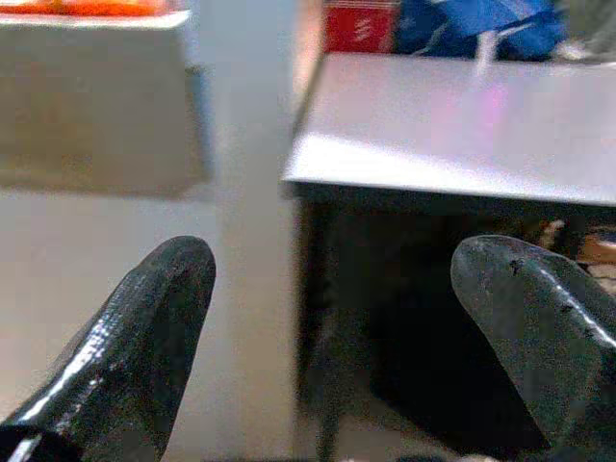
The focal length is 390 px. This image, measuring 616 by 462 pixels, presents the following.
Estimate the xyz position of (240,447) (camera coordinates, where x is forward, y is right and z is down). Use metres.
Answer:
(0.806, -0.141, 0.457)

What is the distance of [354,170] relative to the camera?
0.338m

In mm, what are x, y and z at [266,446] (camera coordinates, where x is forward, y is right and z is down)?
(793, -85, 448)

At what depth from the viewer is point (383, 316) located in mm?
915

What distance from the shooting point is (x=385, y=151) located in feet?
1.219

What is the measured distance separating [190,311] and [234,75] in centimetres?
32.7

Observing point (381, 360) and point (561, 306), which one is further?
point (381, 360)

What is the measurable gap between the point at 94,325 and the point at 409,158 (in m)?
0.329

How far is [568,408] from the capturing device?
0.216ft

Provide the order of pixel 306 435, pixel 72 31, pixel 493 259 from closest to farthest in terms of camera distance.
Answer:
1. pixel 493 259
2. pixel 72 31
3. pixel 306 435

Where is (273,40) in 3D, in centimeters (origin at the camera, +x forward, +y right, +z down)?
(34.1, -3.0, -16.4)

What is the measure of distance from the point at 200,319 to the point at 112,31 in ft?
1.202

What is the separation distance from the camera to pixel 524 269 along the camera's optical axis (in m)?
0.076

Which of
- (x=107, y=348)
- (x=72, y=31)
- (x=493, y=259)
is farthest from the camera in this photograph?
(x=72, y=31)

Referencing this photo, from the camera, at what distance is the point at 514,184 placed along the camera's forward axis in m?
0.313

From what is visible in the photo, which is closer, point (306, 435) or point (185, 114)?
point (185, 114)

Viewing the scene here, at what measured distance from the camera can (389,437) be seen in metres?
0.784

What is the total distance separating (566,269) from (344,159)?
0.962 ft

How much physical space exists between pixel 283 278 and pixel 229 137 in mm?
196

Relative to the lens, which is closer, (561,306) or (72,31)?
(561,306)

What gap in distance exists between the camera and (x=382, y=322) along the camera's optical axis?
91.2cm

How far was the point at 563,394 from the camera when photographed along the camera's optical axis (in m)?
0.067

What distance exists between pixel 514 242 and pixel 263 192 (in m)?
0.359
